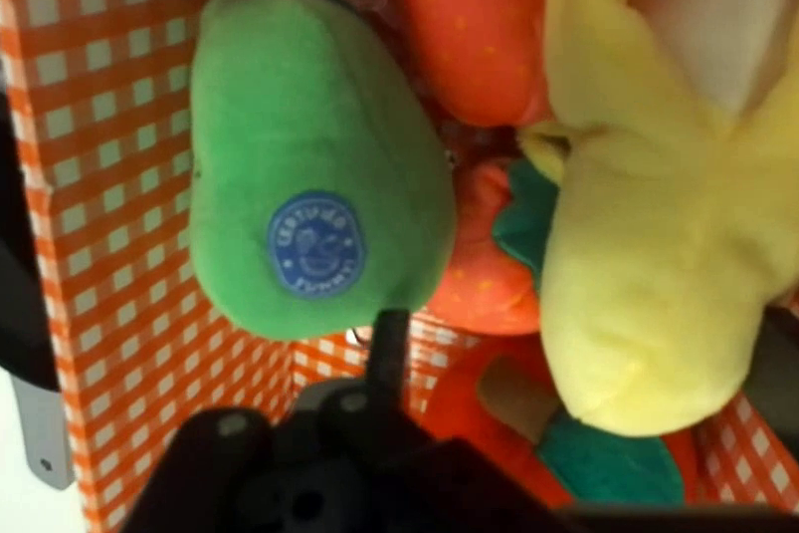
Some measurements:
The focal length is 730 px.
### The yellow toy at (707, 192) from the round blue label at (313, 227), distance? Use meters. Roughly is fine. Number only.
0.08

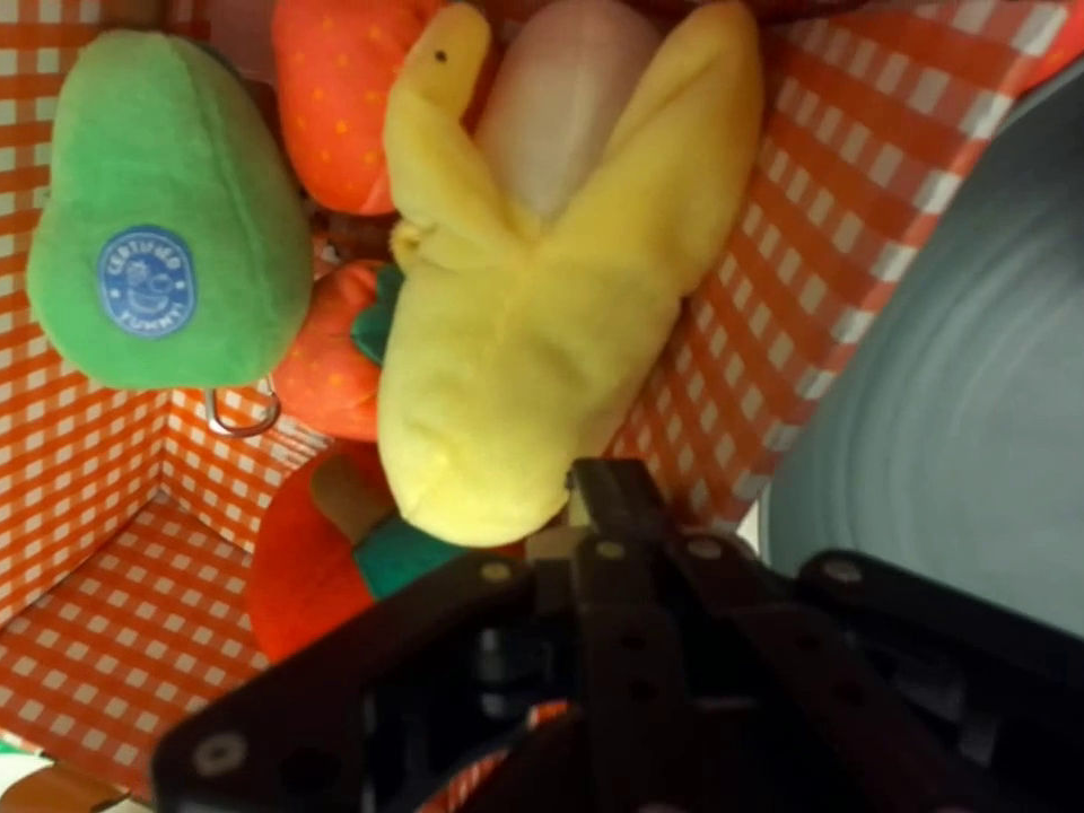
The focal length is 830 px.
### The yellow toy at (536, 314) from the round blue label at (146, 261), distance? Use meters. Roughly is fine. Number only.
0.09

